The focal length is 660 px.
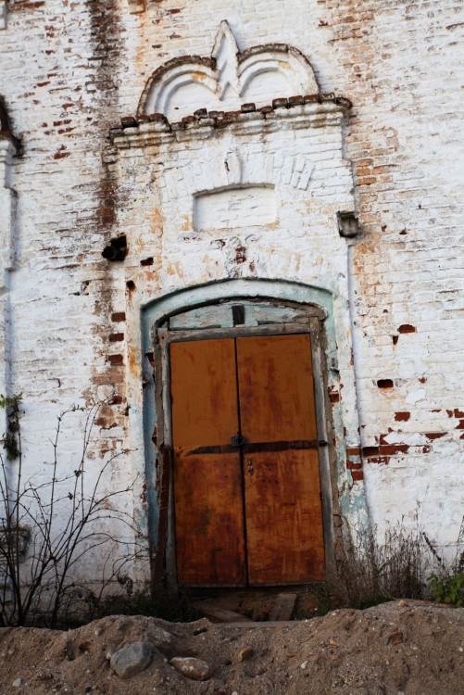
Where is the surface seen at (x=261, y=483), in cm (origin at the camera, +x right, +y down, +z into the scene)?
(25, 112, 543)

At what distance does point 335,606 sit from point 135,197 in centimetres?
382

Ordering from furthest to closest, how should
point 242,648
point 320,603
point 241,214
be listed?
1. point 241,214
2. point 320,603
3. point 242,648

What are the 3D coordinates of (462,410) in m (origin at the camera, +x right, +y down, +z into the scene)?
(1.86, 0.50, 5.29)

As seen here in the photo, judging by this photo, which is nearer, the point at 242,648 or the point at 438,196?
the point at 242,648

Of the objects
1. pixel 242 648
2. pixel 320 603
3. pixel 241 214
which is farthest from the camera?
pixel 241 214

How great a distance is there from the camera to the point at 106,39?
20.6 feet

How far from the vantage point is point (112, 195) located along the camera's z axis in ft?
19.7

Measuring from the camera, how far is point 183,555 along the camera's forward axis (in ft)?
17.7

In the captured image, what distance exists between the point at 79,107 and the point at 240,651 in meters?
4.94

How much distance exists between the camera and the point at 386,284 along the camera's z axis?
5527 millimetres

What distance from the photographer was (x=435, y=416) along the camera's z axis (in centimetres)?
530

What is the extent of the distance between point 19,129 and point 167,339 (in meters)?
2.54

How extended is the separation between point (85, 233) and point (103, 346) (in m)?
1.06

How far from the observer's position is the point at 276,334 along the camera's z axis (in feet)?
18.5

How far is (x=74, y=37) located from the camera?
20.8 feet

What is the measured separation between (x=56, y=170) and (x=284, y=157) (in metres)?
2.14

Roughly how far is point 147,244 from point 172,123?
1.13 metres

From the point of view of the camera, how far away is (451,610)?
3877 mm

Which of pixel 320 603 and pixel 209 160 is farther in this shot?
pixel 209 160

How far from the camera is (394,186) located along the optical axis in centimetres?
569

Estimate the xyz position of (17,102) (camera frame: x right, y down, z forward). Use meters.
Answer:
(-2.07, -2.36, 6.32)
